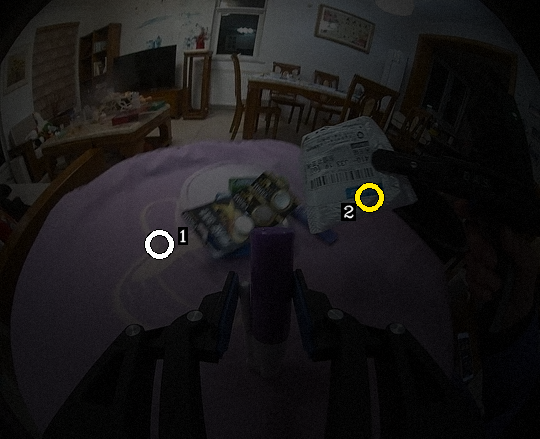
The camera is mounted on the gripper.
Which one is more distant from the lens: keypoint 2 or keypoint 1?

keypoint 1

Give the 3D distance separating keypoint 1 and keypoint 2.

roughly 206mm

